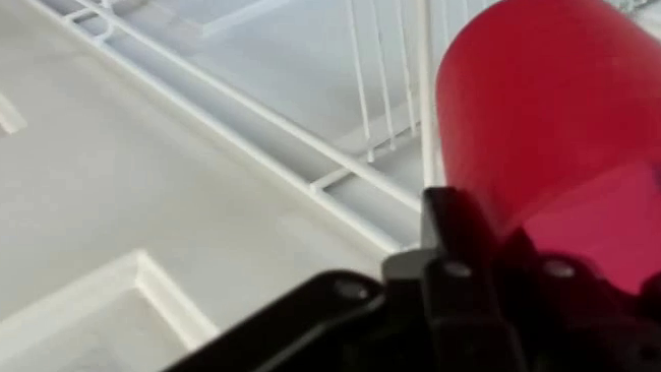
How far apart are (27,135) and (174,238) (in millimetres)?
159

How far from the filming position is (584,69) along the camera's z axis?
0.160 m

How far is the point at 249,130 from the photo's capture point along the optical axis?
40.3 cm

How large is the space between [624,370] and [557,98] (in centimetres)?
7.3

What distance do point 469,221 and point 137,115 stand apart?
0.324 m

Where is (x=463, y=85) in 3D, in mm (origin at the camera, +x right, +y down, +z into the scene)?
(33, -25, 182)

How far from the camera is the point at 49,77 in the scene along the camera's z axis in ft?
1.649

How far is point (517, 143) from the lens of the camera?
0.152 meters

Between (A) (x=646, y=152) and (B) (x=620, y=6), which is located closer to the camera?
(A) (x=646, y=152)

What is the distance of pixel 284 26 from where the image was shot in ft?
1.679

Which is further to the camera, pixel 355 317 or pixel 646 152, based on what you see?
pixel 646 152

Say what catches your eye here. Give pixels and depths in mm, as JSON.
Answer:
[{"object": "pink cup", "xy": [591, 85], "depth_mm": 154}]

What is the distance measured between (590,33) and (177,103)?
30.4 cm

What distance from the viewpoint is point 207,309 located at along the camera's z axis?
0.971 ft

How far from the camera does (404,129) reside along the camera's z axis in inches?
15.05

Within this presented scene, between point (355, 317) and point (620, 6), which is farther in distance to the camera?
point (620, 6)

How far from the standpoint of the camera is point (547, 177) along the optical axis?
0.141 metres

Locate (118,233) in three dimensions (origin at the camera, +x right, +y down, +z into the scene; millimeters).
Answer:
(-98, 22, 348)
